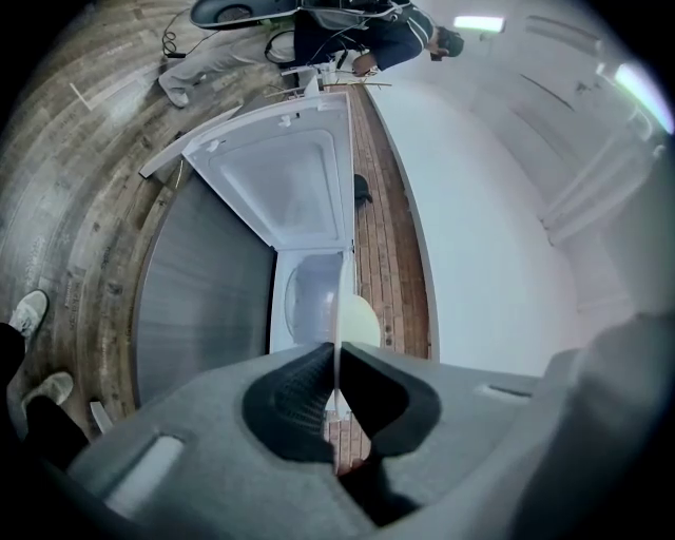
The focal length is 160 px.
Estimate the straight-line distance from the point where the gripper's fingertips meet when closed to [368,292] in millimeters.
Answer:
829

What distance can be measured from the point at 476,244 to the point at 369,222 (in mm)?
726

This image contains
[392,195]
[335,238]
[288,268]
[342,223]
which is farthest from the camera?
[392,195]

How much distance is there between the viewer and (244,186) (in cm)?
23.2

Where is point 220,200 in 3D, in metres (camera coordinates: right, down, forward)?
(-0.226, -0.130, 0.254)

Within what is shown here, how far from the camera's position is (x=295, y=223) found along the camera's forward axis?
355mm

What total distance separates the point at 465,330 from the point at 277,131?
1029 millimetres

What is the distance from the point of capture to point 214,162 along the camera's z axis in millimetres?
176

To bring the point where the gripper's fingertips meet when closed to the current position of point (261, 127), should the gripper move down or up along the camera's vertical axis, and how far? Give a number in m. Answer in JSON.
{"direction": "up", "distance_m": 0.225}

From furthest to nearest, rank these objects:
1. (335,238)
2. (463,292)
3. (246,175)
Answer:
(463,292) → (335,238) → (246,175)

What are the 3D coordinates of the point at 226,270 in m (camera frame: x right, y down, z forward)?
(-0.222, 0.005, 0.279)

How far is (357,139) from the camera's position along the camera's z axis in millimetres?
1457

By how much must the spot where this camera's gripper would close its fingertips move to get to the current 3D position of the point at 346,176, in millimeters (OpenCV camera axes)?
(5, -197, 119)

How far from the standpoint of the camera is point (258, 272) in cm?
39.7

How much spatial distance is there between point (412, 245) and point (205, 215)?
105.7 cm

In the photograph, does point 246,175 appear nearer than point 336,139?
No

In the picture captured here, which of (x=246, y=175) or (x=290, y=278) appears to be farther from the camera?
(x=290, y=278)

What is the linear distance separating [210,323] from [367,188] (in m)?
1.120

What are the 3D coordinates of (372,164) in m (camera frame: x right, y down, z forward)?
(0.320, -0.954, 1.289)

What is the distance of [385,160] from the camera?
4.252ft

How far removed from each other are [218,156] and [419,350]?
3.533 ft

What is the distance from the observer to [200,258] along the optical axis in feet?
0.711

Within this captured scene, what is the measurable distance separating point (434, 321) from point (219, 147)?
997mm

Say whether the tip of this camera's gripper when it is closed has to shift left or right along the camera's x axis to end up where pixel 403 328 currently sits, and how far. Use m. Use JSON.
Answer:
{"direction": "right", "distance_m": 0.362}

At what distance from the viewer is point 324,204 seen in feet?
0.970

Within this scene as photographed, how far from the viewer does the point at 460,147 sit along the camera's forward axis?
1159 mm

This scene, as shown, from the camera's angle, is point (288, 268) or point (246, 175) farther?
point (288, 268)
